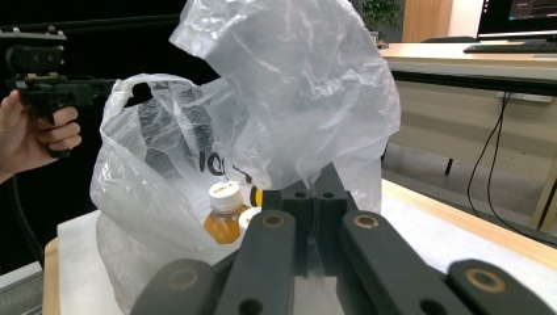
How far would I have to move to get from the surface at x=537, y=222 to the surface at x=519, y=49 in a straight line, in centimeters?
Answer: ~79.9 cm
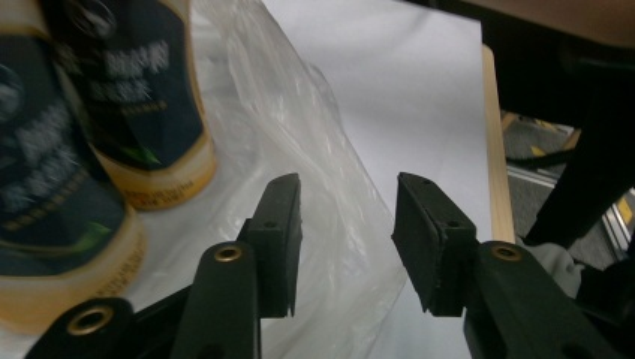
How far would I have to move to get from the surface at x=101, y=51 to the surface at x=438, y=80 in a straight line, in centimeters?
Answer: ~26.7 cm
